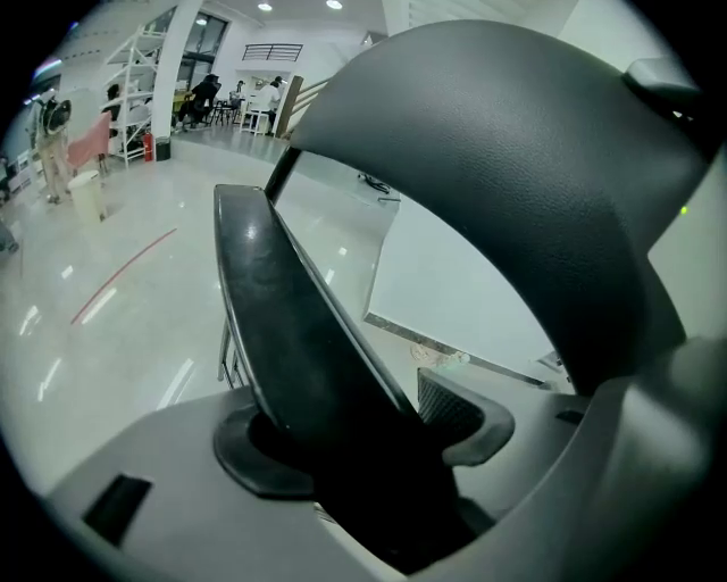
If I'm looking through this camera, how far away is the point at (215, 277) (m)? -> roughly 0.757 metres
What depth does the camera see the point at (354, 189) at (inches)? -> roughly 69.7 inches
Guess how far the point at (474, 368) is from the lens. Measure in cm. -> roughly 112.8 centimetres
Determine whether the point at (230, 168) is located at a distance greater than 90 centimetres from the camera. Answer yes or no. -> yes
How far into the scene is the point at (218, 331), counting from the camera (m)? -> roughly 0.619 metres
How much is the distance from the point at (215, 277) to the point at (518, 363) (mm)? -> roughly 2246 millimetres
